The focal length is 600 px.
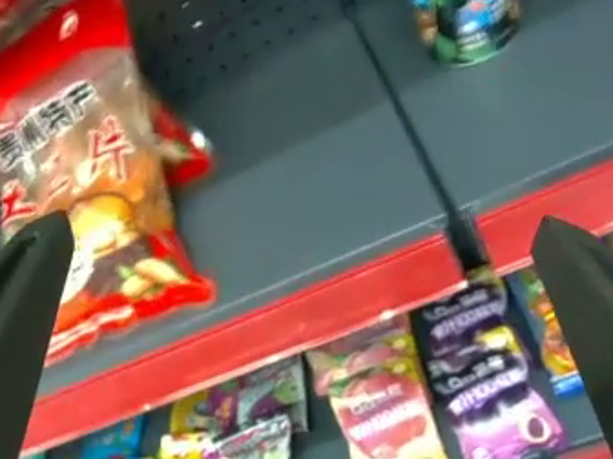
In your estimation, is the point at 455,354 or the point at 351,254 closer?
the point at 351,254

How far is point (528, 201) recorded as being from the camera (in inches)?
13.99

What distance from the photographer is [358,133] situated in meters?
0.458

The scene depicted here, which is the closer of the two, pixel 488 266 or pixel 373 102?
pixel 488 266

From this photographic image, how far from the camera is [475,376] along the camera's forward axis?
2.335 feet

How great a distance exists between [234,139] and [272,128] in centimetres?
3.8

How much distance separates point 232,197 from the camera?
474mm

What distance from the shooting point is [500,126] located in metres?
0.399

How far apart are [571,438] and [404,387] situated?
0.592ft

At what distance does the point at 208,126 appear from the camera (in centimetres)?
56.0

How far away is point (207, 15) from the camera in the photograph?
560 mm

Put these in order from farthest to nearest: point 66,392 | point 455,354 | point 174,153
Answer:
point 455,354 → point 174,153 → point 66,392

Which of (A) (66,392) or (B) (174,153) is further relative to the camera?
(B) (174,153)

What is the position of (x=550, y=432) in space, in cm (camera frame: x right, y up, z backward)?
(25.6, -21.6, -64.6)

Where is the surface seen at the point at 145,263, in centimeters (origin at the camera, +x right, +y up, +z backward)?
(-11.0, -2.4, -40.3)

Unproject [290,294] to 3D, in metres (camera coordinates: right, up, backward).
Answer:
(-0.011, -0.043, -0.386)

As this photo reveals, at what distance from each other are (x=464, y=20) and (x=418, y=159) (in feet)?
0.341

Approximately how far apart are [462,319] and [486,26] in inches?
16.50

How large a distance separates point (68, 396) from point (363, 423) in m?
0.391

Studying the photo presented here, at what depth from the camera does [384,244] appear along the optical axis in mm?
376

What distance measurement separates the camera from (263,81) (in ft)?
1.863

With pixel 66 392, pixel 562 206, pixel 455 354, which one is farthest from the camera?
pixel 455 354

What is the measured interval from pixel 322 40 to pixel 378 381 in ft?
1.306
